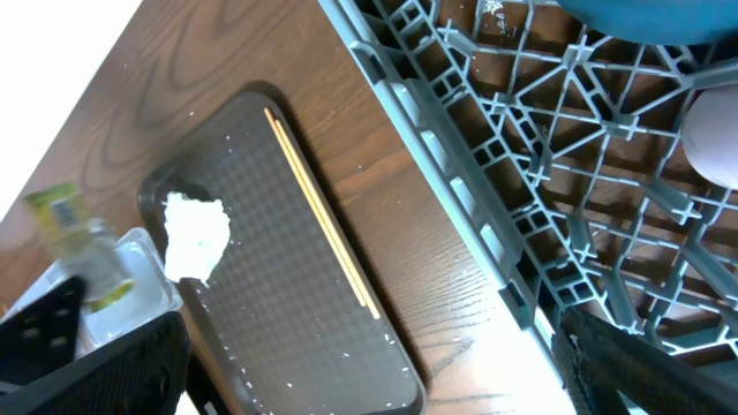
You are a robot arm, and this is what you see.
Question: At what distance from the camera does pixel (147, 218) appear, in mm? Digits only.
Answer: 539

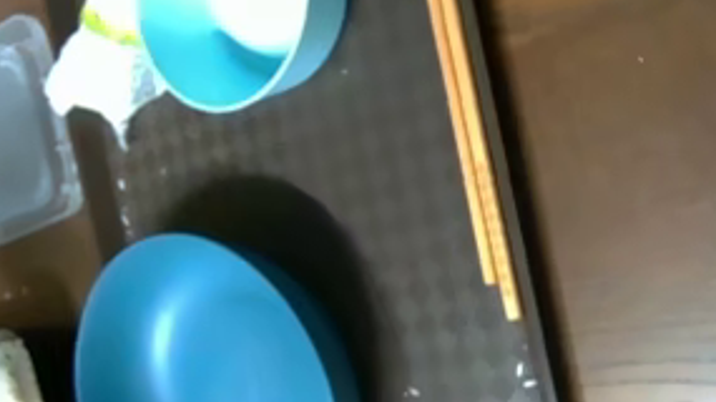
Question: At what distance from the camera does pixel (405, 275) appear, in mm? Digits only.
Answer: 414

